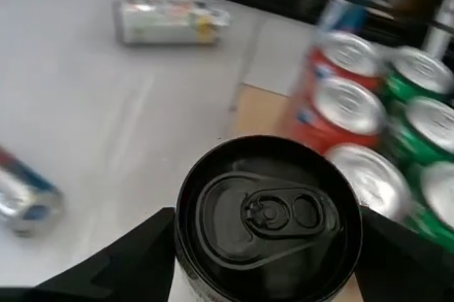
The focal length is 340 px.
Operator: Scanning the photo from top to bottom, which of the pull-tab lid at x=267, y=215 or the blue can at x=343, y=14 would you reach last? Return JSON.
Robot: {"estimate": "the pull-tab lid"}
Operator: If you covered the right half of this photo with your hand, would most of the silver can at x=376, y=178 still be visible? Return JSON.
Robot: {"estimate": "no"}
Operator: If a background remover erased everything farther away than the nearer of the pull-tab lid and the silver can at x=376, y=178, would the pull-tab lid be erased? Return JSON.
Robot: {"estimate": "no"}
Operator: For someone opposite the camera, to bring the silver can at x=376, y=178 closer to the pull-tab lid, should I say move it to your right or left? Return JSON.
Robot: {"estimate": "right"}
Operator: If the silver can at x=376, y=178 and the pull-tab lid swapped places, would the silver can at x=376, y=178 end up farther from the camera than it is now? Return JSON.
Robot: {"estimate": "no"}
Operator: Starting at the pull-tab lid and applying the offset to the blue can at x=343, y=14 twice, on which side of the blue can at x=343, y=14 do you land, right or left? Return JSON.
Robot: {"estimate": "right"}
